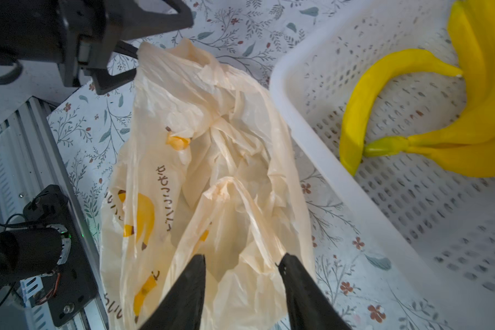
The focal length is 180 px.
Compare the yellowish plastic bag near [192, 115] and the banana near [407, 61]: which one is farther from the gripper's fingertips?
(A) the banana
(B) the yellowish plastic bag
(A) the banana
If a person nudged the white basket near [443, 237] into line with the gripper, toward which side of the image would they nudge it?
(A) right
(B) left
(B) left
Which direction on screen, down or up, brings the white basket near [443, 237] to the yellowish plastic bag near [192, 115]?
(A) up
(B) down
(A) up
